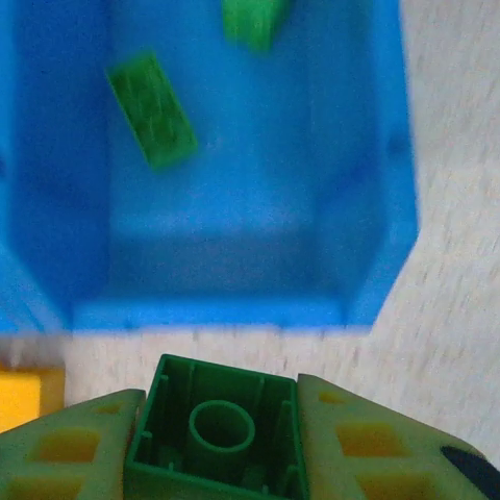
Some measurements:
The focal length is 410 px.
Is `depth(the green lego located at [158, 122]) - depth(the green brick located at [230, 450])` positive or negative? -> Positive.
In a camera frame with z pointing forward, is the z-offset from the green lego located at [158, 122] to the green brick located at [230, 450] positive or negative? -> Negative.
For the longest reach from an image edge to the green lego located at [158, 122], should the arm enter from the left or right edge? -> Right.
